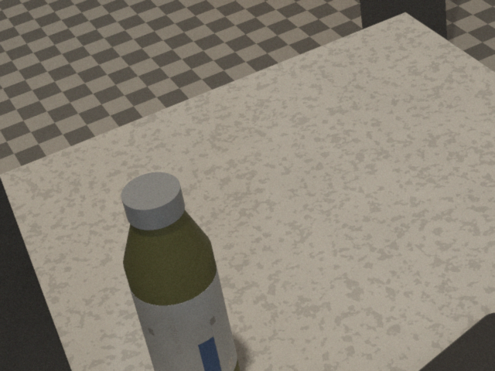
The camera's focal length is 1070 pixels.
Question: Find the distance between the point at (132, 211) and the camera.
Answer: 20.6 inches

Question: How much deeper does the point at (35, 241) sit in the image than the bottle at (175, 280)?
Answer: 8.0 inches

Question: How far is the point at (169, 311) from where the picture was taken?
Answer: 21.7 inches

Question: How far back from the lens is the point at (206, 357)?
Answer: 22.6 inches

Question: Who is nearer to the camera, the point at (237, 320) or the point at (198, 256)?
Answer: The point at (198, 256)

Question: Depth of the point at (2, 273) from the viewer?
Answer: 19.4 inches

